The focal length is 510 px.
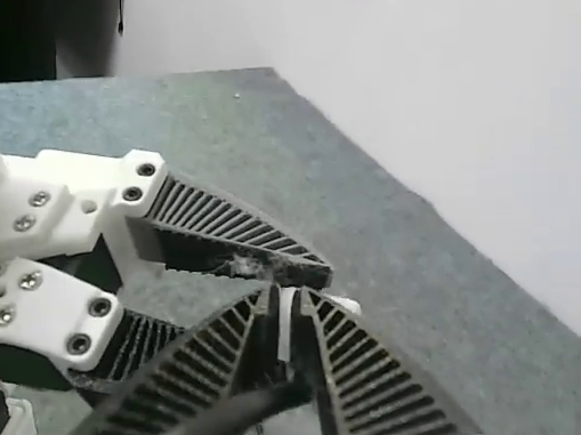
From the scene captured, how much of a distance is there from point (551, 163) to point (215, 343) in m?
0.504

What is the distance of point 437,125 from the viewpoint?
2.010 feet

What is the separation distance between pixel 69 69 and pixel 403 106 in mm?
1387

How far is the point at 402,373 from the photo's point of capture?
0.301 ft

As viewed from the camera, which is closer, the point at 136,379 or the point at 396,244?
the point at 136,379

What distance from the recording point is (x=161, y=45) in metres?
1.136

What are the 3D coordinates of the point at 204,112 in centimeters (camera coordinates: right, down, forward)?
(-11.4, -14.1, 69.4)

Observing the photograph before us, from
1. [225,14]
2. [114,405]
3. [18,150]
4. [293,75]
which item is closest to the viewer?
[114,405]

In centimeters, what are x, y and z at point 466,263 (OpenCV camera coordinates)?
(20.0, 5.2, 57.8)

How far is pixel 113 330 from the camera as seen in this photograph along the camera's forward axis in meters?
0.133

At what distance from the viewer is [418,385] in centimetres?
8.9

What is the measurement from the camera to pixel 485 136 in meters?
0.564

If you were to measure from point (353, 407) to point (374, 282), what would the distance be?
0.444 m

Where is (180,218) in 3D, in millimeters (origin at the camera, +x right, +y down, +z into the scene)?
(-34, 0, 163)

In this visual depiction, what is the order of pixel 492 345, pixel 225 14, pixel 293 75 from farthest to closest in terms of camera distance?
1. pixel 225 14
2. pixel 293 75
3. pixel 492 345

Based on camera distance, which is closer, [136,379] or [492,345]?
[136,379]

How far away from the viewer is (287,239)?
163mm

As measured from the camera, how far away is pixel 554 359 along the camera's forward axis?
1.636 ft

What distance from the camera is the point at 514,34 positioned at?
1.673 feet

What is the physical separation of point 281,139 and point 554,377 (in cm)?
42.0

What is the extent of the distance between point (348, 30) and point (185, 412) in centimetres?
67.9

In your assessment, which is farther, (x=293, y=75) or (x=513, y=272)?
(x=293, y=75)

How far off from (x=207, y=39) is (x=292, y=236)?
0.905 m
